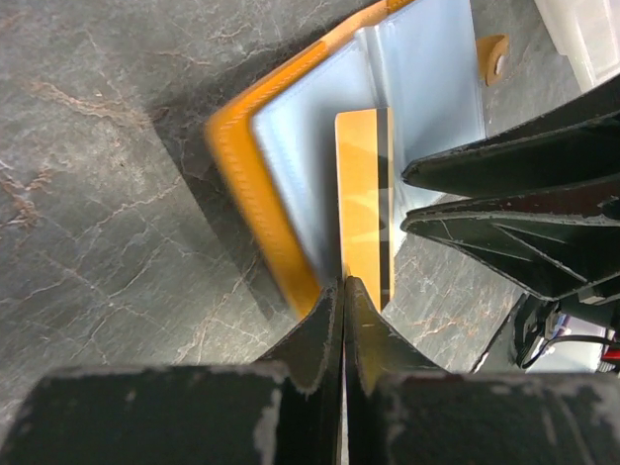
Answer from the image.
What's the camera-distance offset of the surface at <462, 265> beyond the surface at <207, 328>?
[a] 72 mm
[b] 128 mm
[c] 229 mm
b
